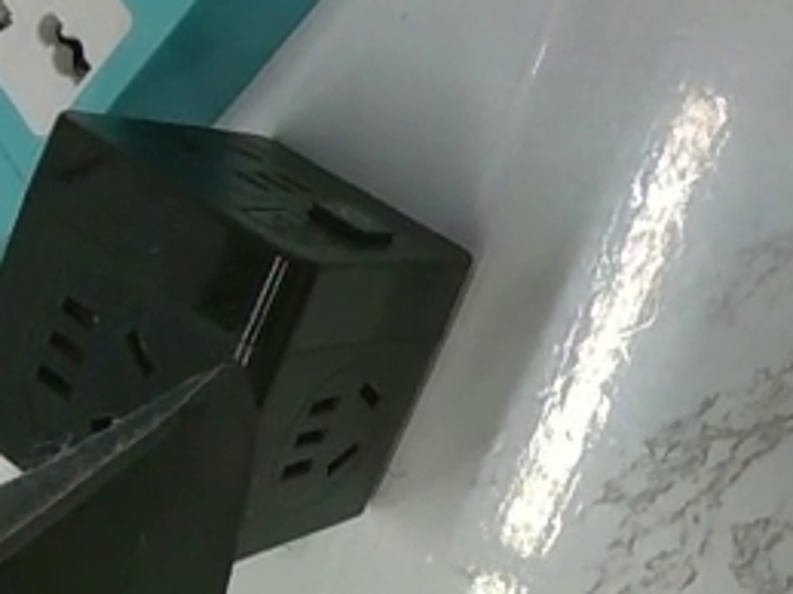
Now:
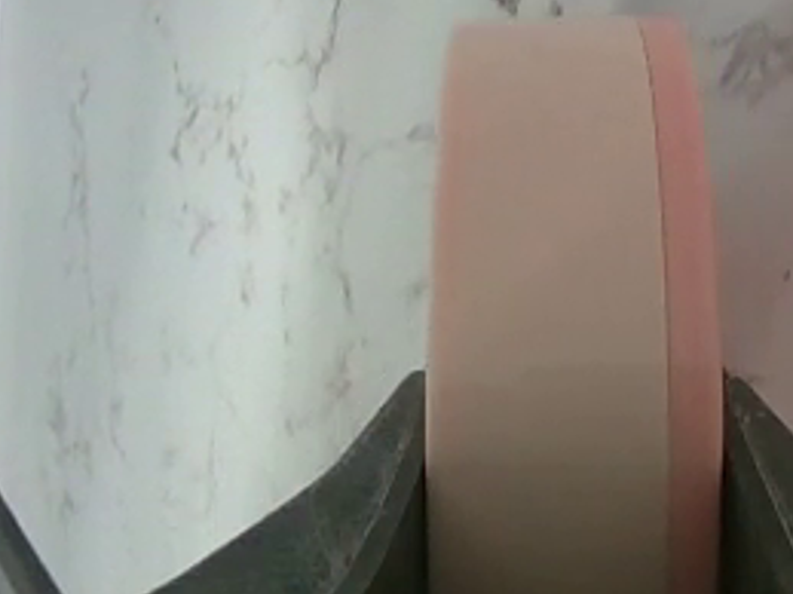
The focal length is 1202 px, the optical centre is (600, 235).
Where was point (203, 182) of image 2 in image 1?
out of view
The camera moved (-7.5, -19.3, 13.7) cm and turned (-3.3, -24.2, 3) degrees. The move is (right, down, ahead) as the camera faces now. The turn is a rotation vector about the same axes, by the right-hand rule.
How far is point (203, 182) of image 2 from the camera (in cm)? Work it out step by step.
Same point in image 1: out of view, so can't triangulate
Depth by eye ≈ 33.9 cm
